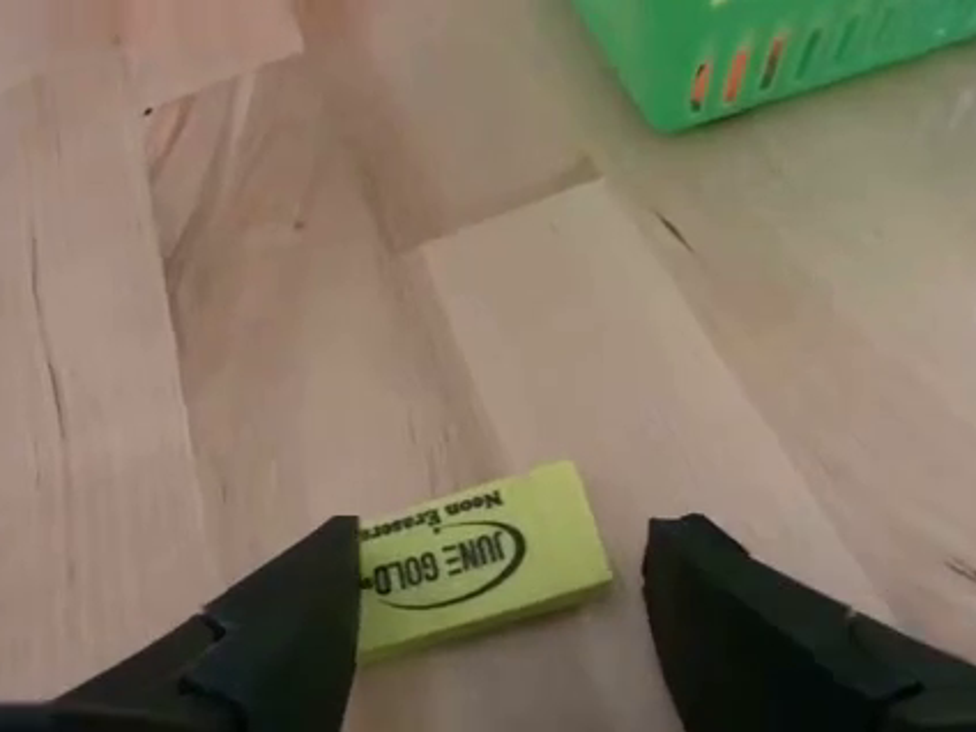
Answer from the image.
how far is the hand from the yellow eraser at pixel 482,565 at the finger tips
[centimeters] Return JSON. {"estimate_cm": 0.7}
